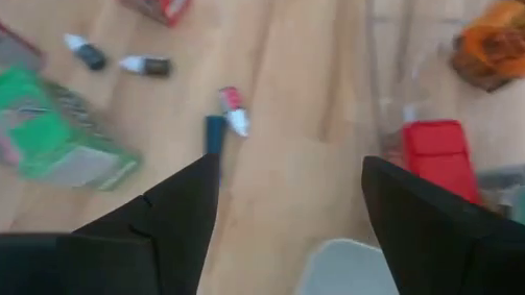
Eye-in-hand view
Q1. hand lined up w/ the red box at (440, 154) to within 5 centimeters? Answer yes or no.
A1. no

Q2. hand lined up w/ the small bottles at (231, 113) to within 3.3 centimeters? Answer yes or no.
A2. no

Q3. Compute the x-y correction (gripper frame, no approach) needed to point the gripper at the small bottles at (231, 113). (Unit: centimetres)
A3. 4 left and 6 down

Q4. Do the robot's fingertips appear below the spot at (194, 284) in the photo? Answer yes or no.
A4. no

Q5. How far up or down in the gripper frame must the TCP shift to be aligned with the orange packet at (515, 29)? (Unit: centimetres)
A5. 2 up

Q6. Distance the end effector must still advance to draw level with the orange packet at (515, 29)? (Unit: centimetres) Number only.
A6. 20

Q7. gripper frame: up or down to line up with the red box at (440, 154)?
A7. down

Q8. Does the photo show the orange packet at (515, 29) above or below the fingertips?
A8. above

